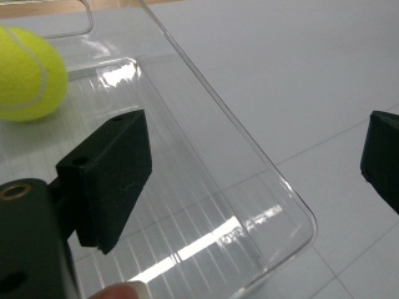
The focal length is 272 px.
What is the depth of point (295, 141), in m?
0.251
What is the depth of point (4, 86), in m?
0.172
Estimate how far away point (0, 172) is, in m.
0.182
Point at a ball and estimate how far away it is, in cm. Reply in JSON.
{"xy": [19, 73], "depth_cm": 17.5}
